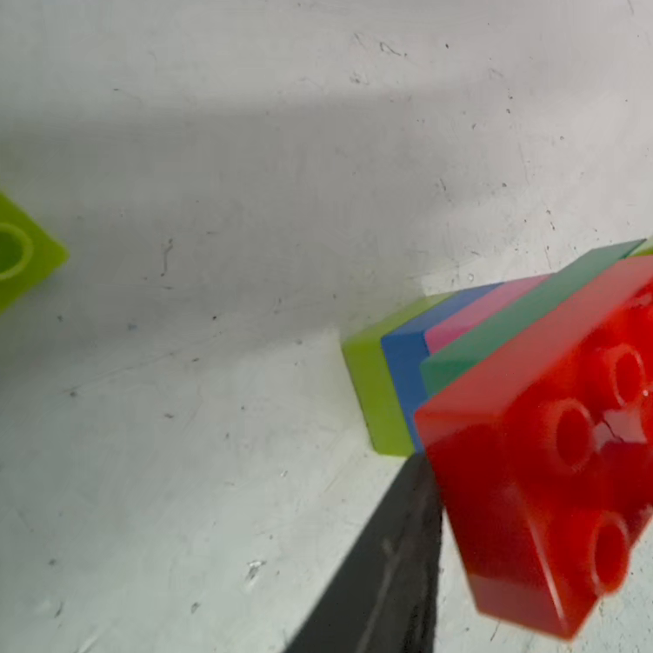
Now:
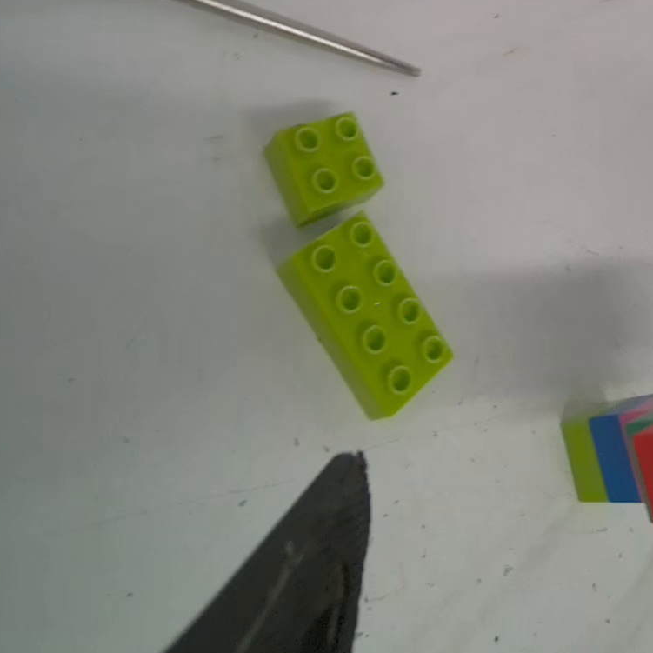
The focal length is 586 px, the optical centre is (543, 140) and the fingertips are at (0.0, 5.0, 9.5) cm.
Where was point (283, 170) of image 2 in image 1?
out of view
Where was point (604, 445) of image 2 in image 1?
[406, 381]
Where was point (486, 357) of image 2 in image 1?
[191, 238]
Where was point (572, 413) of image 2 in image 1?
[360, 323]
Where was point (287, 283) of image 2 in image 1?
out of view
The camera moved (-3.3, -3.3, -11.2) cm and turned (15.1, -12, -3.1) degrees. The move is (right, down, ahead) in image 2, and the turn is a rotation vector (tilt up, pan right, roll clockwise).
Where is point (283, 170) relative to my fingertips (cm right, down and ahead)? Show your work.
Same point in image 1: out of view, so can't triangulate
Depth ≈ 22.0 cm
Right of the camera = (x - centre x) · depth / focal length = (283 - 543) · 22.0 / 586 = -9.8 cm
Down from the camera = (y - centre y) · depth / focal length = (170 - 140) · 22.0 / 586 = 1.1 cm
Offset = (right, down, depth) - fingertips = (-9.8, 1.1, 22.0) - (0.0, 5.0, 9.5) = (-9.8, -3.9, 12.5) cm
Between the fingers? no
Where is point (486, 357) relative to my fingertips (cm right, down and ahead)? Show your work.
Same point in image 1: (191, 238)
Lens distortion: small
Corrected for the turn = (191, 238) rotated by (-15.1, 12, 3.1) degrees = (314, 373)
Shift in x = 314 - 486 = -172 px
Pixels from centre = 314 - 543 = -229 px
Depth = (focal length · move right - pixels from centre · move ahead) / shift = (586 · (-3.3) - (-229) · (-11.2)) / (-172) = (-1933.8 - 2564.8) / (-172) = -4498.6 / (-172) = 26.2 cm
Right of the camera ≈ -2.6 cm
Down from the camera ≈ 9.1 cm
Offset = (right, down, depth) - fingertips = (-2.6, 9.1, 26.2) - (0.0, 5.0, 9.5) = (-2.6, 4.1, 16.7) cm
Between the fingers? no
